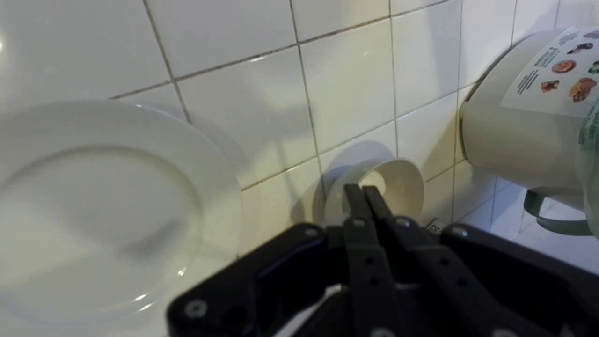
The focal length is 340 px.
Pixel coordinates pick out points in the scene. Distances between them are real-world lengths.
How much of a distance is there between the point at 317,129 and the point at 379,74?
0.092 m

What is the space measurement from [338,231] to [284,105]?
203mm

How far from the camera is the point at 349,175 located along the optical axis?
34.5 centimetres

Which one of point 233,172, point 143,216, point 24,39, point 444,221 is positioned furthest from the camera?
point 444,221

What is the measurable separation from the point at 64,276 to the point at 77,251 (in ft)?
0.071

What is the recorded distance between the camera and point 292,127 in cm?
32.7

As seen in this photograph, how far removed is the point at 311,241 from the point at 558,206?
51.7cm

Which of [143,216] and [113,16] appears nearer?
[113,16]

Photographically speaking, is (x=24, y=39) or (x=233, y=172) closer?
(x=24, y=39)

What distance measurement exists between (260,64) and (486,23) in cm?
31.6

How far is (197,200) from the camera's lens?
286 mm

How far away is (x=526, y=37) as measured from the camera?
0.487 metres

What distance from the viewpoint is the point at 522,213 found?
700 millimetres

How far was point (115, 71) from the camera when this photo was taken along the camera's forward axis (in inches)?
9.23

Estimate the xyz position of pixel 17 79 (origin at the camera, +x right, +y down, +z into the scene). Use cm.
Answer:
(-17.2, -5.5, 20.9)

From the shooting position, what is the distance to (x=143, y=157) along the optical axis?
255 mm

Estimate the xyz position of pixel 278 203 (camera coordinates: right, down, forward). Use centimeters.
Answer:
(-2.3, 3.5, 35.0)

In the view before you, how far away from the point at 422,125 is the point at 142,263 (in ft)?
1.139

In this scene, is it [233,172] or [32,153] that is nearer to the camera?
[32,153]

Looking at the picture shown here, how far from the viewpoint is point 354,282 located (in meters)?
0.088

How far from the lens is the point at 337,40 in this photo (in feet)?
1.053

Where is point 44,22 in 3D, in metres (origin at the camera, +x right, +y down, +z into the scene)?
(-0.154, -0.088, 0.207)

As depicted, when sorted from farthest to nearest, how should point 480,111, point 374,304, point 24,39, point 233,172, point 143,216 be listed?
point 480,111
point 233,172
point 143,216
point 24,39
point 374,304
